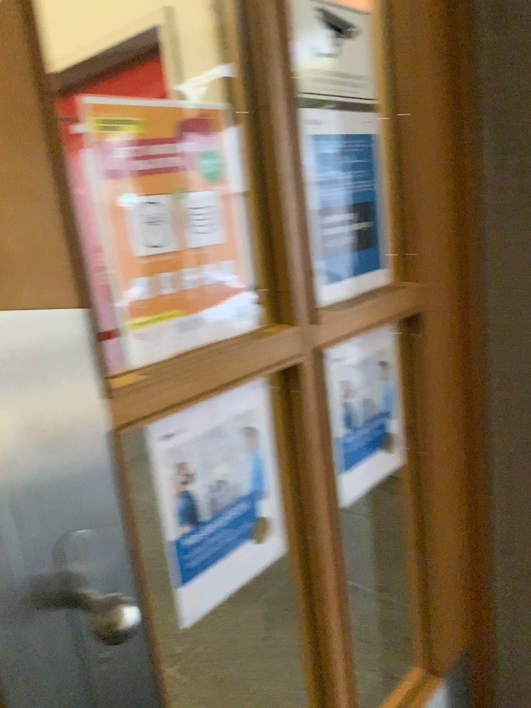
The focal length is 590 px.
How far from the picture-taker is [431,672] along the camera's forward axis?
138cm

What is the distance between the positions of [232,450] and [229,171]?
0.39 m

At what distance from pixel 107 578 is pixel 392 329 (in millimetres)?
661

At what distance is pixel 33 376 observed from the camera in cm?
61

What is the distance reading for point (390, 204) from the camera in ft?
3.49

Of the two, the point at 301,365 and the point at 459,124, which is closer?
the point at 301,365

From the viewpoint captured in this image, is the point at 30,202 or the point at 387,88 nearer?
the point at 30,202

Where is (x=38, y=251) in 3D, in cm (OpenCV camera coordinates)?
(-24, -10, 62)

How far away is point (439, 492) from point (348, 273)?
1.81 feet

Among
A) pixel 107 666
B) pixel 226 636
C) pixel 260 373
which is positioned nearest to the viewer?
pixel 107 666

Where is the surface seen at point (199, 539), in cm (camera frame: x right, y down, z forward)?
(-9, 25, 78)

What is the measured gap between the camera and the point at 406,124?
3.49 ft

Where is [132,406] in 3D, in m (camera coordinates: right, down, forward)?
(-0.15, 0.07, 0.69)

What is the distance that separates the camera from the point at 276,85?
0.84m

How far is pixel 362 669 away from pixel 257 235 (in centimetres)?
154

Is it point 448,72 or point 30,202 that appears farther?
point 448,72

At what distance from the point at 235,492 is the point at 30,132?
523 millimetres

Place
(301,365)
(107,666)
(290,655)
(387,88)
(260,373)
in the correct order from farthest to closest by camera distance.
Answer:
(290,655), (387,88), (301,365), (260,373), (107,666)

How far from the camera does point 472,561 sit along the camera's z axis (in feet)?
4.53

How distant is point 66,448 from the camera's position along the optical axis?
2.05ft

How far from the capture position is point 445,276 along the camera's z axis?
3.82 ft

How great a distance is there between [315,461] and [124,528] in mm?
359

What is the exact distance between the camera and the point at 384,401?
3.65ft
